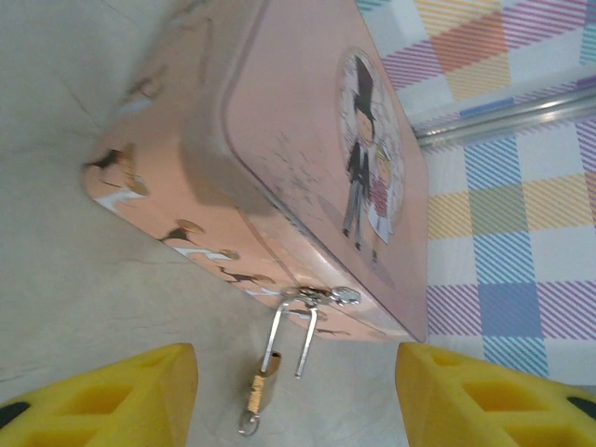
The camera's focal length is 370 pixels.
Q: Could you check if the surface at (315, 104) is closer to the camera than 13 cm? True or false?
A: False.
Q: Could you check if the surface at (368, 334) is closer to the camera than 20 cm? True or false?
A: False.
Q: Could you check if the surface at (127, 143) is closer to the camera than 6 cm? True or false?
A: False.
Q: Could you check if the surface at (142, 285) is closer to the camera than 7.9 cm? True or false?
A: False.
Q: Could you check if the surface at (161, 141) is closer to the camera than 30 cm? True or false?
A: True.
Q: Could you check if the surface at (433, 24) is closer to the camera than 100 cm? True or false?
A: True.
